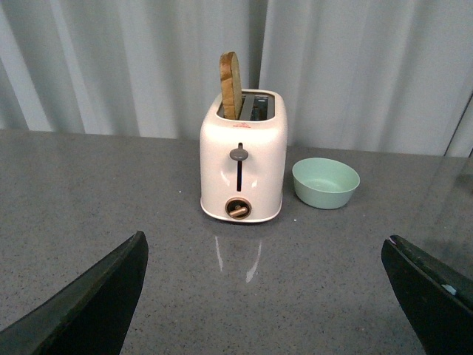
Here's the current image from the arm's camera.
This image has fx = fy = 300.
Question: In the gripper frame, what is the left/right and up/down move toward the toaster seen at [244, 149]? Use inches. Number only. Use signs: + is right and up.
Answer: (0.1, -3.5)

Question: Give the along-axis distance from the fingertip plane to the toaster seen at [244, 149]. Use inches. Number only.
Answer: 11.0

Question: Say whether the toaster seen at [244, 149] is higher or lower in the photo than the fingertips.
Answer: higher

